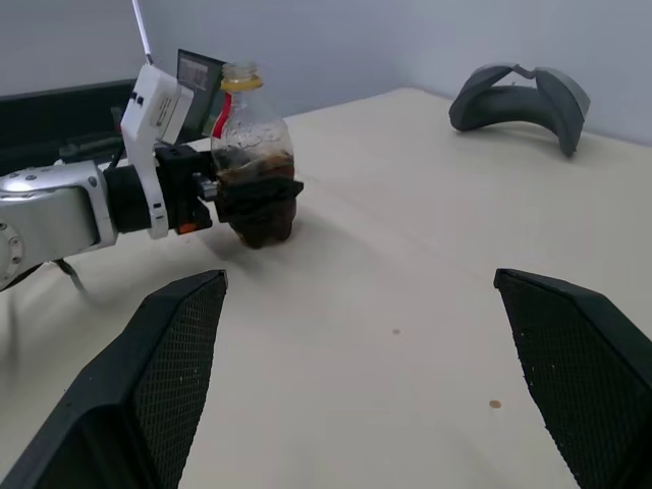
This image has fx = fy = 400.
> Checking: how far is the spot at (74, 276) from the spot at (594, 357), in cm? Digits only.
38.9
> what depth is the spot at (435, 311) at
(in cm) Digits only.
29.5
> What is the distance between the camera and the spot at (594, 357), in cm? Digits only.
6.7
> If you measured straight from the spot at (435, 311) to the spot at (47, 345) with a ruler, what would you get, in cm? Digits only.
28.6
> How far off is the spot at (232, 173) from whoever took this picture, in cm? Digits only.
32.1
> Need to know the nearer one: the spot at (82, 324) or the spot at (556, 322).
spot at (556, 322)
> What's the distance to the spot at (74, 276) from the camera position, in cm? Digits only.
35.2
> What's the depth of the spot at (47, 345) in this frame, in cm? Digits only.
29.1
